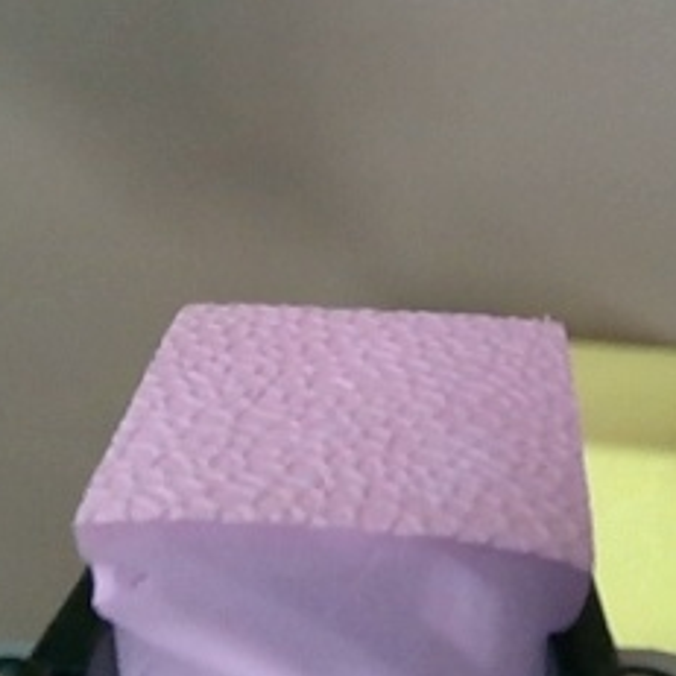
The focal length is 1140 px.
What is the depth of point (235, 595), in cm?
12.8
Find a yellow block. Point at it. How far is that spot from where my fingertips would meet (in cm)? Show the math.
Where the fingertips would meet: pixel (344, 625), depth ~ 16.4 cm
Yellow block: pixel (651, 402), depth ~ 29.9 cm
Forward = object depth - fingertip depth = 29.9 - 16.4 = 13.5 cm
Right of the fingertips ~ 7.2 cm
Down from the fingertips ~ -0.8 cm
Straight-line distance = sqrt(forward**2 + right**2 + down**2) = sqrt(13.5**2 + 7.2**2 + (-0.8)**2) = 15.3 cm
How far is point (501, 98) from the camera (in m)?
0.317
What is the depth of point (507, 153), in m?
0.322
